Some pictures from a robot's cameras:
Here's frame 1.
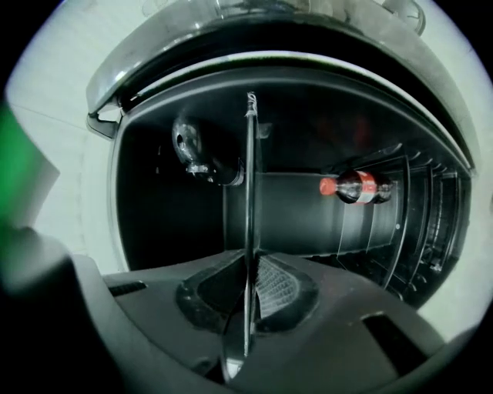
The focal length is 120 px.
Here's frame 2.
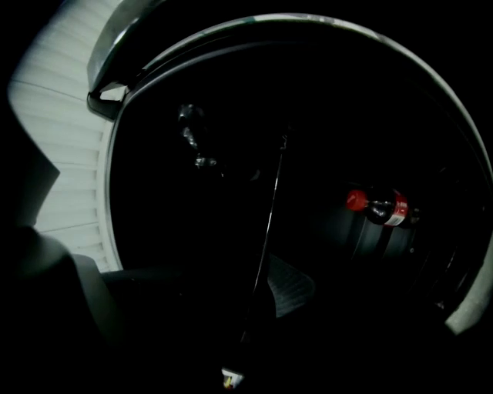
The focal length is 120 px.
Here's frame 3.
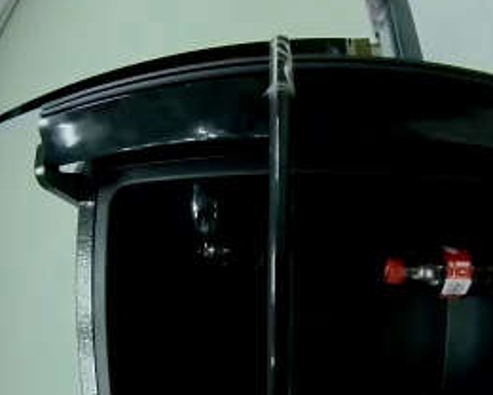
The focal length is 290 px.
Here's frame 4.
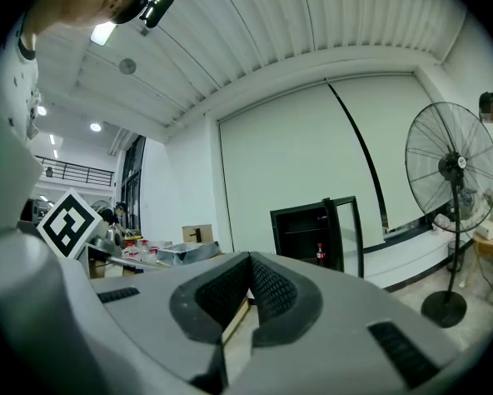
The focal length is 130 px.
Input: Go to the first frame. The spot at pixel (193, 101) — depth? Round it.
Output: 8 cm
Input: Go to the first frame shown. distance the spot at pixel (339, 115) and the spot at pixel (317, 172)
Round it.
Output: 28 cm
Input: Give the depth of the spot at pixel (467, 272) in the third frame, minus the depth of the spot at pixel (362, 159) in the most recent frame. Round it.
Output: -73 cm
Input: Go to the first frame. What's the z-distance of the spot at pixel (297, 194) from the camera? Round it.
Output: 34 cm
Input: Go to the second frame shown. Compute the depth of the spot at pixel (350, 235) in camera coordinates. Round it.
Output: 26 cm
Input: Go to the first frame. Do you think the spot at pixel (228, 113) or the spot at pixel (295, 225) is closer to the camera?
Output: the spot at pixel (228, 113)
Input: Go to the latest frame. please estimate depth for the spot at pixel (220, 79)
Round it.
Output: 143 cm
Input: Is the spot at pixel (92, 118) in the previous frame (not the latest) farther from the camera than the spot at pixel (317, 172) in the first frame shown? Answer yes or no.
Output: no
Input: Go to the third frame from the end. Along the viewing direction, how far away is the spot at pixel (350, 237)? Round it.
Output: 26 cm
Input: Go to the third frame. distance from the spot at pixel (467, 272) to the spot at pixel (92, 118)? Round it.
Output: 37 cm
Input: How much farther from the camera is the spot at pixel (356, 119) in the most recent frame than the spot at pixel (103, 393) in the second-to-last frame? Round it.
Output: 81 cm
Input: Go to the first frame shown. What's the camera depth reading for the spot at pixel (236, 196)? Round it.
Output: 36 cm
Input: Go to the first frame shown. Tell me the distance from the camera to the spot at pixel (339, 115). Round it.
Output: 8 cm
